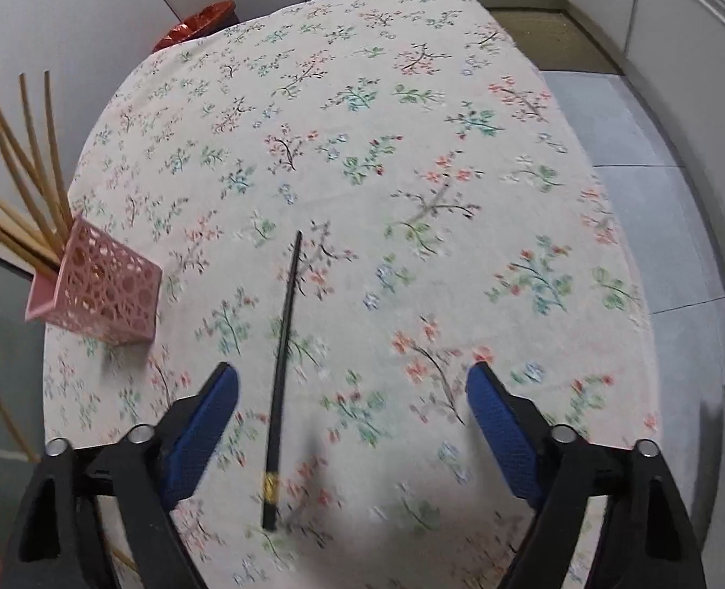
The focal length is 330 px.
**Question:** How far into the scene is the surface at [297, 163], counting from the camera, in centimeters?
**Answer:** 24.5cm

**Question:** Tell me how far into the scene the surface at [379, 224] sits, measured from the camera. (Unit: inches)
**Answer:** 8.1in

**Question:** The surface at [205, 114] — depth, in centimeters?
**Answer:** 31.1cm

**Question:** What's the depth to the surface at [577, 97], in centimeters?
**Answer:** 53.4cm

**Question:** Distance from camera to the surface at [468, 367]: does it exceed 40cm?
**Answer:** no

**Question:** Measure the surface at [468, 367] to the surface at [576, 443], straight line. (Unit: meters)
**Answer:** 0.098m

